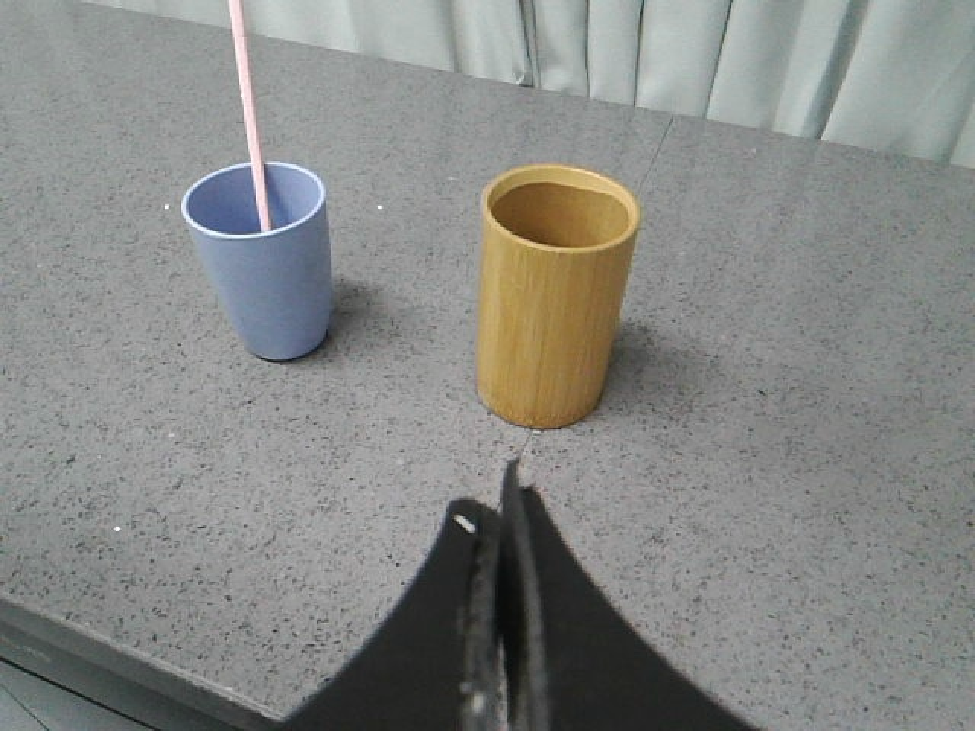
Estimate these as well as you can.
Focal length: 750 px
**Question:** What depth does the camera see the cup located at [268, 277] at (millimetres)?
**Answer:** ~421 millimetres

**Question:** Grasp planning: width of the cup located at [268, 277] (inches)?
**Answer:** ~2.8 inches

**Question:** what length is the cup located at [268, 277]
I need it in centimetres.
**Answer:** ~11.9 centimetres

